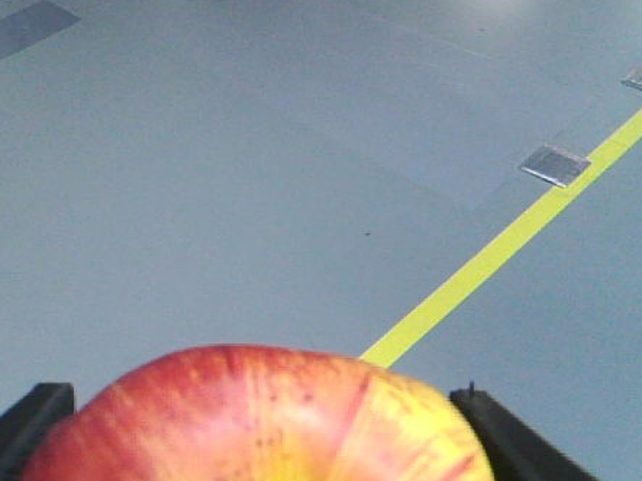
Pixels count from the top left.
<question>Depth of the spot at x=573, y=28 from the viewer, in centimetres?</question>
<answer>218.4 cm</answer>
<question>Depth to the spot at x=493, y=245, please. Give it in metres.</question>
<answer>1.579 m</answer>
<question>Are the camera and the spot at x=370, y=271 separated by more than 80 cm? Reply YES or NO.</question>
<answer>YES</answer>
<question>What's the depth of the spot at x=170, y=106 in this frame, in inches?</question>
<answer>80.7 in</answer>
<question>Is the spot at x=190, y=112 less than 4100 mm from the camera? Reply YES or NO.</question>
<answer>YES</answer>
